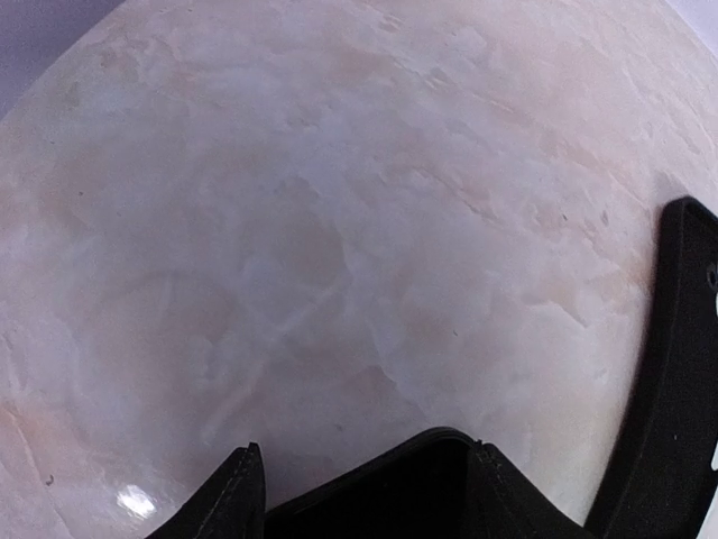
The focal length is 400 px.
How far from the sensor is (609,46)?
14.5 cm

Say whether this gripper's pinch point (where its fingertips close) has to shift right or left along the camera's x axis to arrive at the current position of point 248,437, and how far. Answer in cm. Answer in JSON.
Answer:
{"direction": "left", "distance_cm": 3.1}

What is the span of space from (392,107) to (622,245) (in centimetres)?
9.8

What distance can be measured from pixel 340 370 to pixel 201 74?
0.332ft

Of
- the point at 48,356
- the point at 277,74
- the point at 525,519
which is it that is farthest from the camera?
the point at 277,74

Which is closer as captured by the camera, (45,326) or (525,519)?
(525,519)

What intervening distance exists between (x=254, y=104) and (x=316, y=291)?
60 millimetres

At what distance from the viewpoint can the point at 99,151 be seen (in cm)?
10.2

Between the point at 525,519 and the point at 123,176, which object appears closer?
the point at 525,519

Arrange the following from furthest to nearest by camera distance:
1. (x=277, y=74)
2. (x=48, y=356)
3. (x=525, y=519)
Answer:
(x=277, y=74) > (x=48, y=356) > (x=525, y=519)

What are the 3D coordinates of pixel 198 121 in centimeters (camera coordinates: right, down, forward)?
(-4.9, -4.5, 10.8)

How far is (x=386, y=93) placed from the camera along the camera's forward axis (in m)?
0.119

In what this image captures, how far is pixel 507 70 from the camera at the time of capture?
0.130 m

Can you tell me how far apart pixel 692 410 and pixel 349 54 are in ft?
0.636

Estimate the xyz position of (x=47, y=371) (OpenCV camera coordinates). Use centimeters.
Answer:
(-9.3, 3.0, 9.0)

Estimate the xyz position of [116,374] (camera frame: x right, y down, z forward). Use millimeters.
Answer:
(-68, 29, 94)

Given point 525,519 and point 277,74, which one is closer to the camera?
point 525,519

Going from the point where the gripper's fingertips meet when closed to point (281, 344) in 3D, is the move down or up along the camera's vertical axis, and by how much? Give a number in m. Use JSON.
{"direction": "up", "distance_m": 0.031}

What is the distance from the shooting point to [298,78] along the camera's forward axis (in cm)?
11.5

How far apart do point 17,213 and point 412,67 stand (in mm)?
142

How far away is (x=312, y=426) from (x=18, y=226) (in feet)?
0.370

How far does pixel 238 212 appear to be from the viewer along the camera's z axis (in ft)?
0.349

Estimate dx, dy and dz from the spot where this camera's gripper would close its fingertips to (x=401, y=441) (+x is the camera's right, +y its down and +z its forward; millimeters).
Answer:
(10, -3, 9)

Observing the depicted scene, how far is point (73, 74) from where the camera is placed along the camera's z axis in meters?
0.104

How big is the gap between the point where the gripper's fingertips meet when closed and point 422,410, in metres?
0.023

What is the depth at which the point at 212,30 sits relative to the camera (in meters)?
0.114

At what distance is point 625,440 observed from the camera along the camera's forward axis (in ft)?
0.366
